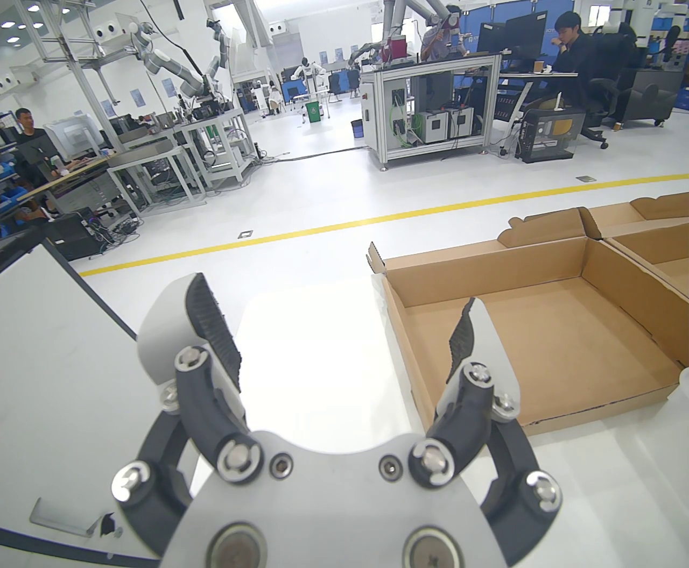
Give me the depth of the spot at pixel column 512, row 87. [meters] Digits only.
2.472
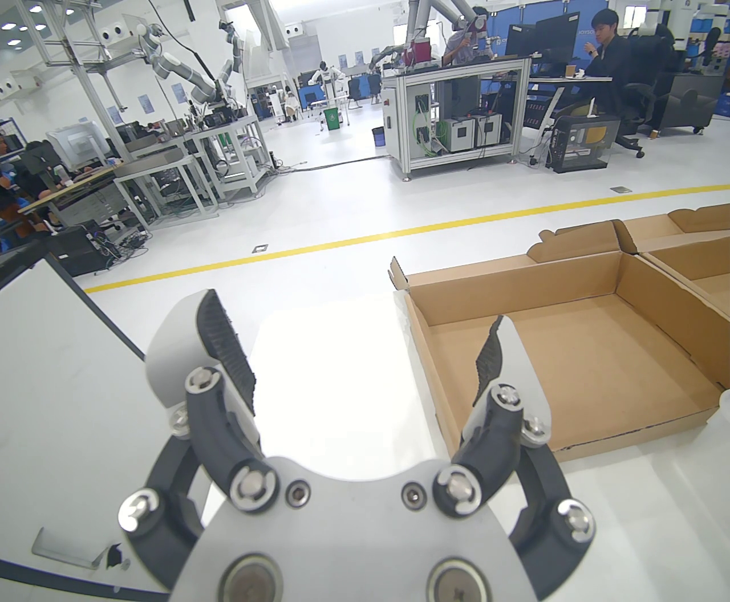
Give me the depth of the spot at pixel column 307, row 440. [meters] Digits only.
0.307
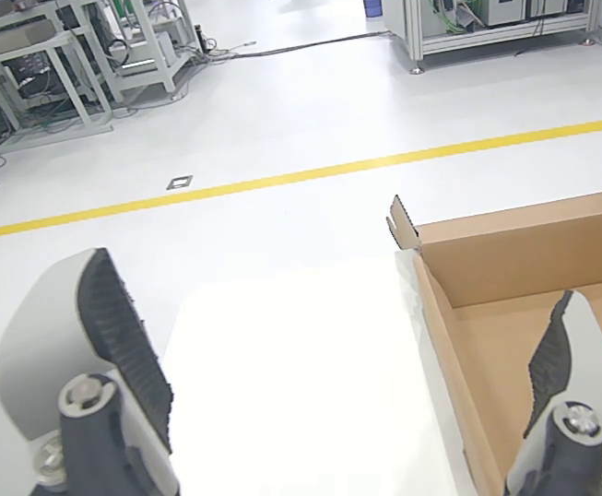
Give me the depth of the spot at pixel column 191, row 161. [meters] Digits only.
2.513
